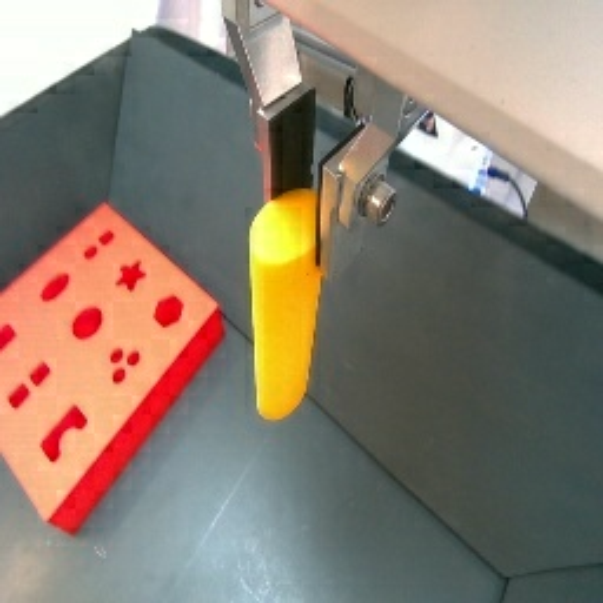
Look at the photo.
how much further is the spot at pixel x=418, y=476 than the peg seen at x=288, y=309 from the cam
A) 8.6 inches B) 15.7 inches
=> A)
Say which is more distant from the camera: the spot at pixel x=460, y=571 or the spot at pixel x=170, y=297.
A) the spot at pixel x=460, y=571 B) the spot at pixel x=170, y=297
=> B)
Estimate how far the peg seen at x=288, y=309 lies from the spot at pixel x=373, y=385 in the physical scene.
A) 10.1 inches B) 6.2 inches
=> A)
